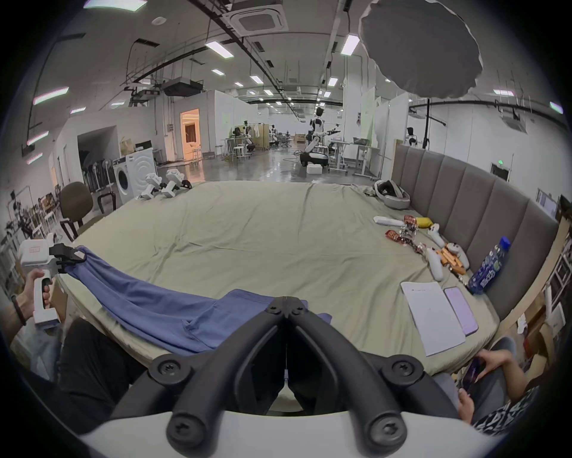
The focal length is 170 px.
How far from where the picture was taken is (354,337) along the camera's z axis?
0.871 ft

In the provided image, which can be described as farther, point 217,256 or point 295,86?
point 295,86

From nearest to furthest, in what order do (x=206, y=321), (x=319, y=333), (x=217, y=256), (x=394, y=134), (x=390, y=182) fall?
(x=319, y=333)
(x=206, y=321)
(x=217, y=256)
(x=390, y=182)
(x=394, y=134)

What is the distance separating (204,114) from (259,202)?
733.0cm

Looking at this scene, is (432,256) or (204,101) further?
(204,101)

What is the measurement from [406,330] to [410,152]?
3.201ft

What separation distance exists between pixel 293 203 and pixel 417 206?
681 millimetres

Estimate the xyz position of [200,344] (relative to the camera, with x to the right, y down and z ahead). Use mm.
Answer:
(-154, 207, 235)

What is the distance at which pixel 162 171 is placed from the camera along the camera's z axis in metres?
4.669

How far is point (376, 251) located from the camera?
49.5cm

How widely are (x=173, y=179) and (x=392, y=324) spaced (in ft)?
4.314

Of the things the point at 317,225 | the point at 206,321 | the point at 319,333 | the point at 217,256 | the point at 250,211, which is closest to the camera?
the point at 319,333

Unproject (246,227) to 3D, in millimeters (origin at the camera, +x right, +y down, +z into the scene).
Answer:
(-143, -6, 606)

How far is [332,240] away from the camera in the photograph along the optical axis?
0.543 metres

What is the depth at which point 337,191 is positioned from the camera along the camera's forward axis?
98.8cm

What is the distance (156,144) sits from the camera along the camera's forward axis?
5.317 meters

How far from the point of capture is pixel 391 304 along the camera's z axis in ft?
1.055

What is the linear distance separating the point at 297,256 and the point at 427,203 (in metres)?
0.725

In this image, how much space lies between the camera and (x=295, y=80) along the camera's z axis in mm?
5454

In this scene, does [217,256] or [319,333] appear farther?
[217,256]

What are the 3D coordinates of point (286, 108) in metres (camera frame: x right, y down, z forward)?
(0.029, -5.043, 5.967)

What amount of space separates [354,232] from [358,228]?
0.041m

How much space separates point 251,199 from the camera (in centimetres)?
84.7
